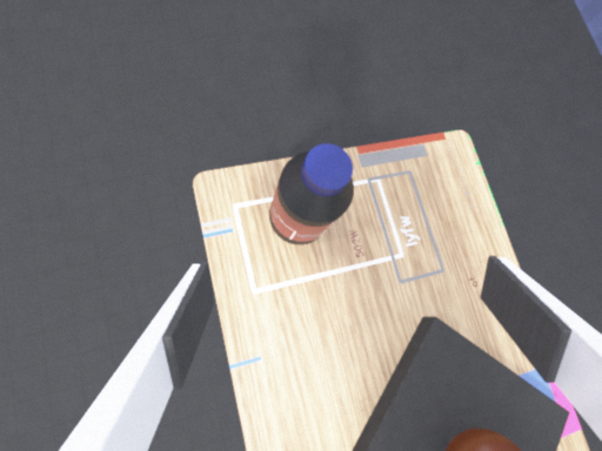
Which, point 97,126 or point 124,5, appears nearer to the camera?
point 97,126

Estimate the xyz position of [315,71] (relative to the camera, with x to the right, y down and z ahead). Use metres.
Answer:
(0.015, -0.157, 0.365)

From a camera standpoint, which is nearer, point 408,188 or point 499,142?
point 408,188

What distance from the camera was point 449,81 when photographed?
0.39m

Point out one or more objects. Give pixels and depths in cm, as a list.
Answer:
- bottle [312,194]: 22.8 cm
- box [457,398]: 28.3 cm

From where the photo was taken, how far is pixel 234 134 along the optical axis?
1.090ft

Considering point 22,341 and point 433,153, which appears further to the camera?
point 433,153

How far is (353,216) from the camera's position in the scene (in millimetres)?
332

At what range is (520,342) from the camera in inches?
3.47

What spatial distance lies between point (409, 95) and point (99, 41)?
0.31 m

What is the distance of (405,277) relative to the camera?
326 mm

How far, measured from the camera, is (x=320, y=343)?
0.30 metres

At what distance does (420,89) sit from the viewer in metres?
0.38

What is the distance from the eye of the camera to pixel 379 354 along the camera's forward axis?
0.30 m

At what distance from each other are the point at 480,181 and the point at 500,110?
93mm

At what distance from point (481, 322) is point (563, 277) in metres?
0.11

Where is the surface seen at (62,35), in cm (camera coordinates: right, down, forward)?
(-21.7, -17.3, 32.7)

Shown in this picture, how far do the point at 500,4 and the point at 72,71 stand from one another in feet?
1.57
